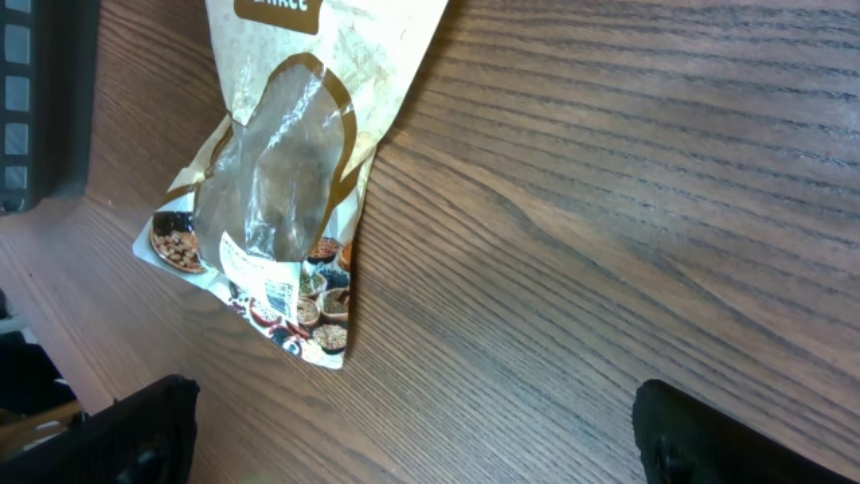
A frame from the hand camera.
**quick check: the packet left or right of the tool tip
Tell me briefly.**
To grasp the packet, the jaws have to slide left.

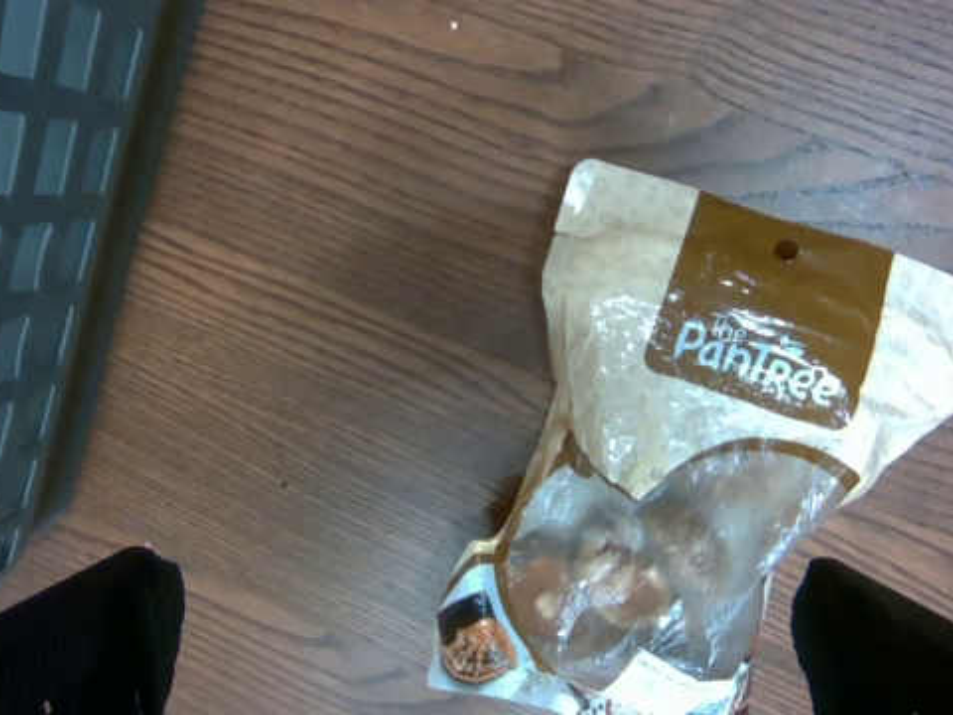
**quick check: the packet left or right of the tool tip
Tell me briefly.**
To grasp the packet, the jaws have to slide right.

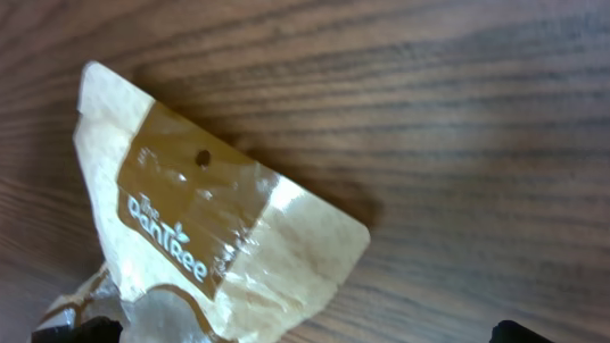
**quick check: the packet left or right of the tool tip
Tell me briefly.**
To grasp the packet, the jaws have to slide left.

